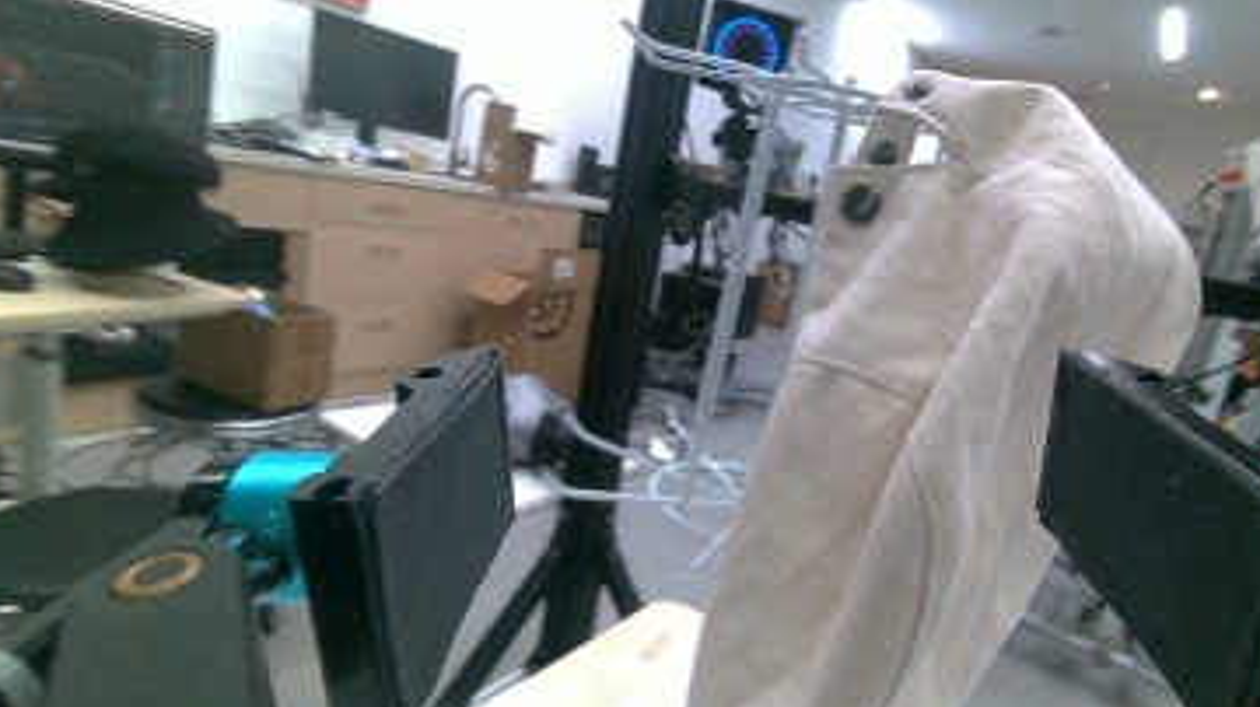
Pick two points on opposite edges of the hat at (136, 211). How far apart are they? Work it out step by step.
Actual size ≈ 22.9 cm
Edge pixels: (123, 123), (145, 264)
Size in the image = √((145 - 123)² + (264 - 123)²) = 143 px
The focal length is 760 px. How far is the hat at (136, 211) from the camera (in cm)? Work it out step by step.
Depth = focal length · actual size / size in the image = 760 · 22.9 / 143 = 121.7 cm
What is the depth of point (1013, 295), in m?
0.19
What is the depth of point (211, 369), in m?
1.45
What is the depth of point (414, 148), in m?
3.19
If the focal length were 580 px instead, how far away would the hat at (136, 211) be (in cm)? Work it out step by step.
Depth = focal length · actual size / size in the image = 580 · 22.9 / 143 = 92.9 cm
